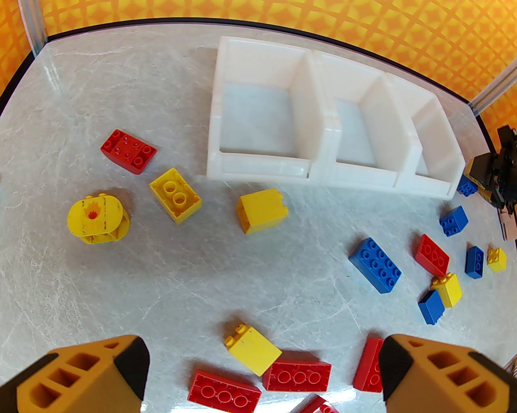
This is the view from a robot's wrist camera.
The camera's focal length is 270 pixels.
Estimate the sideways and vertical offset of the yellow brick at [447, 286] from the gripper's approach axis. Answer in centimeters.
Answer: Aligning the claw with the yellow brick at [447, 286] in the gripper's own frame takes 26.7 centimeters to the right and 13.0 centimeters down.
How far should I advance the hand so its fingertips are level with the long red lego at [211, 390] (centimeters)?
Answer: Estimated 5.3 centimeters.
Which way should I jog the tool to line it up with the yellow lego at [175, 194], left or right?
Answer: Left, no doubt.
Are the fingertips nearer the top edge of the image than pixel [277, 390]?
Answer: Yes.
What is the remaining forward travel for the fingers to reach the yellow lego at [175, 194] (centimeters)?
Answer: About 18.5 centimeters along the axis.
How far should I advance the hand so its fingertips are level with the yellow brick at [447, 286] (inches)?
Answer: 5.4 inches forward.
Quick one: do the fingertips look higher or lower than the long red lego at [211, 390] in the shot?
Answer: In the shot, the fingertips appear higher than the long red lego at [211, 390].
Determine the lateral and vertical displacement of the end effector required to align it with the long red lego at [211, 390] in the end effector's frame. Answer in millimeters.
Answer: Aligning the claw with the long red lego at [211, 390] in the gripper's frame takes 35 millimeters to the left and 155 millimeters down.
